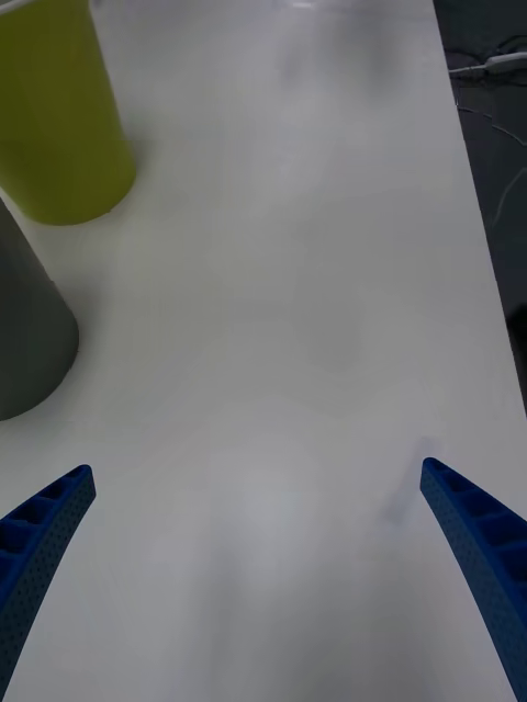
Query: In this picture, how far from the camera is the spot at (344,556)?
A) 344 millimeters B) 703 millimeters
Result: A
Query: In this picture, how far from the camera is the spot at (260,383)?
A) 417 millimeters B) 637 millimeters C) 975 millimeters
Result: A
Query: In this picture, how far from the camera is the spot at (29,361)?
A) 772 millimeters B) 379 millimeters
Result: B
